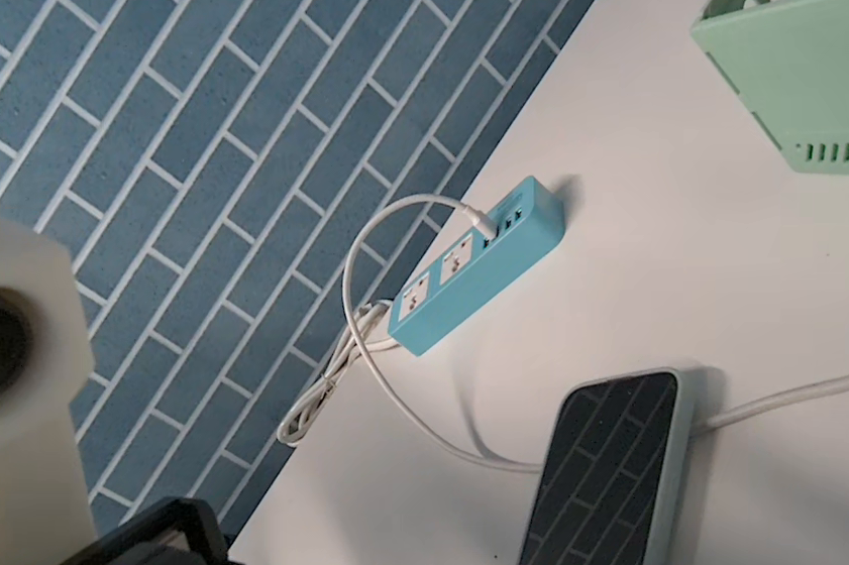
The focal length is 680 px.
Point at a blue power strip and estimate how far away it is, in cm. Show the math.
Pixel: (476, 267)
Edge pixels: (395, 339), (557, 198)
Size in the image = √((557 − 395)² + (339 − 198)²) = 215 px
Actual size ≈ 16.4 cm
Depth = focal length × actual size ÷ size in the image = 680 × 16.4 ÷ 215 = 51.9 cm
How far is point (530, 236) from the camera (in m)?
0.462
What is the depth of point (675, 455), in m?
0.278
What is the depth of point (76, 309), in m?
0.110
